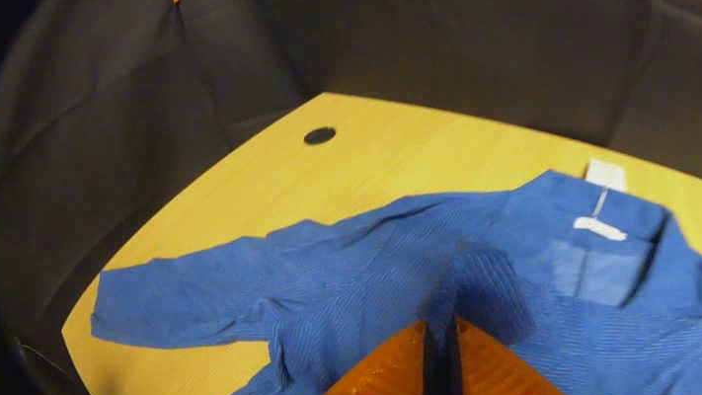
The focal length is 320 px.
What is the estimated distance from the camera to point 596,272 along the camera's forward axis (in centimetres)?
20.1

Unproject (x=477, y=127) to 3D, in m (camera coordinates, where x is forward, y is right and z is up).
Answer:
(0.434, 0.183, 0.120)

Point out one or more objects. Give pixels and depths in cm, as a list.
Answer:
- white tag (606, 175): 28.9 cm
- blue long-sleeved garment (351, 275): 27.6 cm
- yellow table (411, 156): 40.8 cm

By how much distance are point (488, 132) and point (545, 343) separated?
0.346m

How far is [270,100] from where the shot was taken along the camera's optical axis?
0.689 m

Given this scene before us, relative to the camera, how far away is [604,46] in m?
0.237

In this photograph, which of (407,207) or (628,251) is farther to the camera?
(407,207)

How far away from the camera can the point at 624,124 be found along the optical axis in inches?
11.27

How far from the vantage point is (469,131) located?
1.407 ft

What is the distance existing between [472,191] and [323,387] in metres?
0.267

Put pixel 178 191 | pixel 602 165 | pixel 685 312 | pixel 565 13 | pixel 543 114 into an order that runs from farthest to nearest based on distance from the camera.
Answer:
pixel 178 191 > pixel 543 114 > pixel 602 165 > pixel 565 13 > pixel 685 312

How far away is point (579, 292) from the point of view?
193 mm

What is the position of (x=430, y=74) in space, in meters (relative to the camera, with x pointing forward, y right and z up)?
(0.445, 0.113, 0.217)

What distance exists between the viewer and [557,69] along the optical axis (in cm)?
30.5

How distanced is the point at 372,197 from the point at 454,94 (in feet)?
0.780

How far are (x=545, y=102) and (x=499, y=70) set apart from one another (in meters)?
0.081

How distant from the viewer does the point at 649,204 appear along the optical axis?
0.726ft

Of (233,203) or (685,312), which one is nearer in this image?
(685,312)
